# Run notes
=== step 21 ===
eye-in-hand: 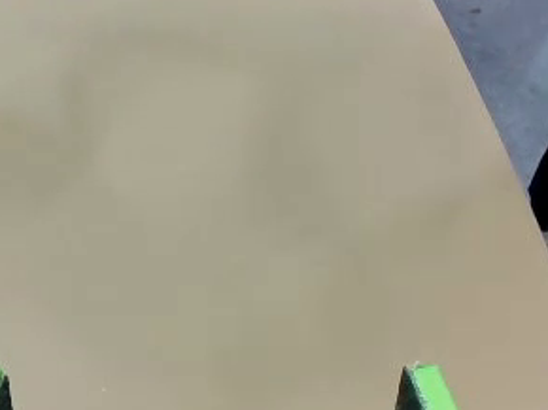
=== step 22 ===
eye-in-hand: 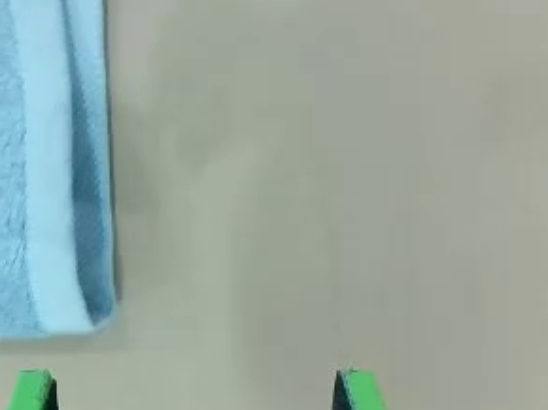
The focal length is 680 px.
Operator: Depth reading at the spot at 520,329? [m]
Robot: Approximately 0.241 m.
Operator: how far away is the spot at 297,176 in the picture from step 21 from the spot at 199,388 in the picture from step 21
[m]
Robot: Around 0.250 m.
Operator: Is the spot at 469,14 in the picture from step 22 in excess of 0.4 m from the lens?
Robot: no
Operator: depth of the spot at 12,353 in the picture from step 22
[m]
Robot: 0.254 m.
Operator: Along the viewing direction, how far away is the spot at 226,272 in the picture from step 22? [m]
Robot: Estimated at 0.242 m.
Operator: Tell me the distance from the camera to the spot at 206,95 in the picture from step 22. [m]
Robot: 0.229 m from the camera.
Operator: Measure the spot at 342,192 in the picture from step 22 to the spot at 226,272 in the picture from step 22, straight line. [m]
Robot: 0.050 m or so.
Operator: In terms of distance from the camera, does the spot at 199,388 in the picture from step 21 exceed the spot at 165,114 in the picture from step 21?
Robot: no
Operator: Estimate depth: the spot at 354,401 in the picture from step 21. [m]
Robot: I'd estimate 0.642 m.
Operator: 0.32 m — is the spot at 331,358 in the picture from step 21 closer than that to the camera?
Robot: no
